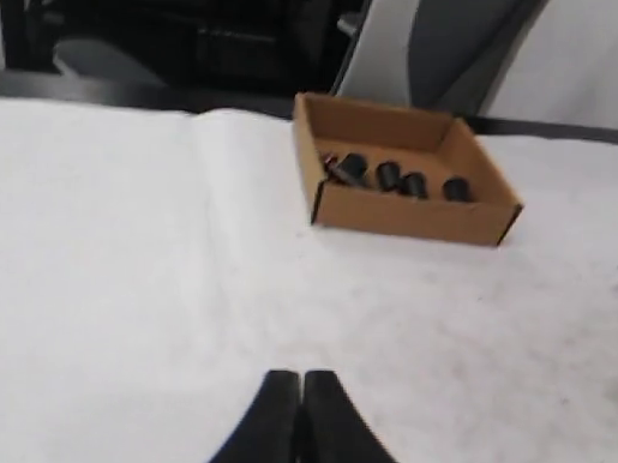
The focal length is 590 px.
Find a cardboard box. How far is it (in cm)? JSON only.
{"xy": [432, 143], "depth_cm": 56.4}
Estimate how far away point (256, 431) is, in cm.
8.9
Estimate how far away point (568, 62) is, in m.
1.158
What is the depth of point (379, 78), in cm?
62.1
